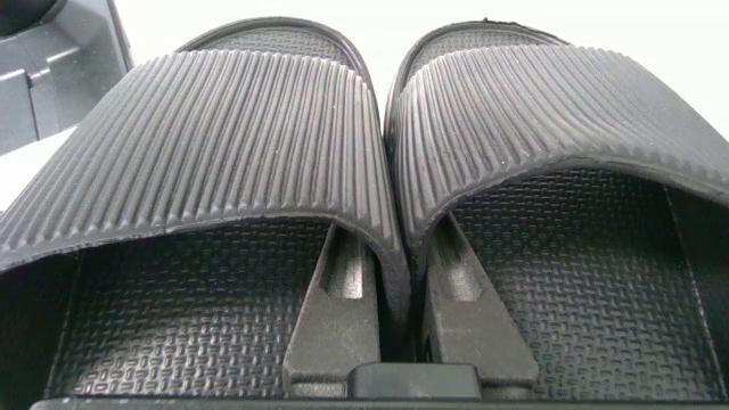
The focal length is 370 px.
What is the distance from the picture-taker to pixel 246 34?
145mm

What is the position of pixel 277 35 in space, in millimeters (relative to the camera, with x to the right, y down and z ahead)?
(-34, -66, 146)

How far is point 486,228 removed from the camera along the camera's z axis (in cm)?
11.0

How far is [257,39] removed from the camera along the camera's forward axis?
5.63 inches

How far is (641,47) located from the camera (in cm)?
30.4

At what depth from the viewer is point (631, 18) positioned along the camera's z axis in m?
0.317

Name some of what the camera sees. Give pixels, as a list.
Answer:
- black slippers (252,136)

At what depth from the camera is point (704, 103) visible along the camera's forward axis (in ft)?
0.910

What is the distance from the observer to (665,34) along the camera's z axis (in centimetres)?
30.5

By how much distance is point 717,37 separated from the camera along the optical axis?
29.6cm
